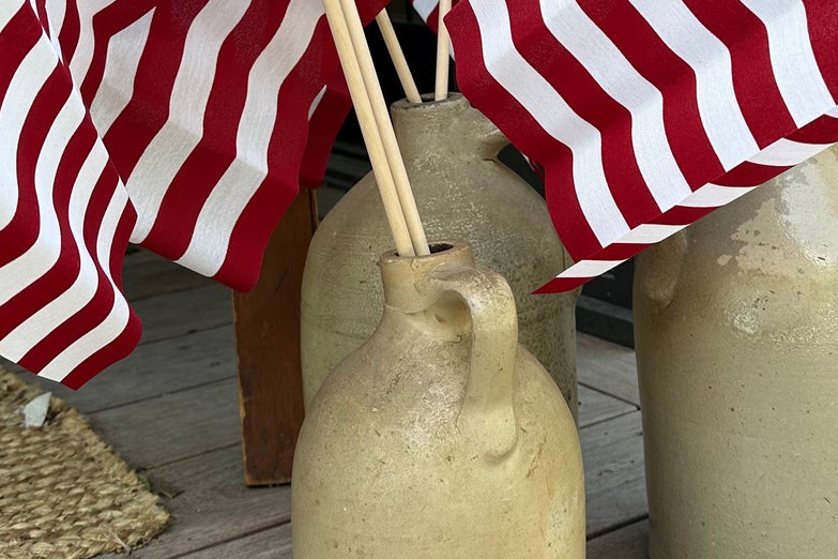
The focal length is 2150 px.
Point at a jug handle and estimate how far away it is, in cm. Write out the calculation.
Location: (488, 360)
Opposite edges: (482, 269), (497, 458)
Apparent size = √((497 - 482)² + (458 - 269)²) = 190 px
Physical size ≈ 8.5 cm
Distance from the camera = focal length × physical size / apparent size = 2150 × 8.5 / 190 = 96.2 cm
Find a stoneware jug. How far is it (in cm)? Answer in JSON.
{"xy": [441, 523], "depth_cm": 94.8}
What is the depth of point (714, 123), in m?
0.984
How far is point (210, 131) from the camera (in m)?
1.139
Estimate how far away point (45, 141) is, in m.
0.982
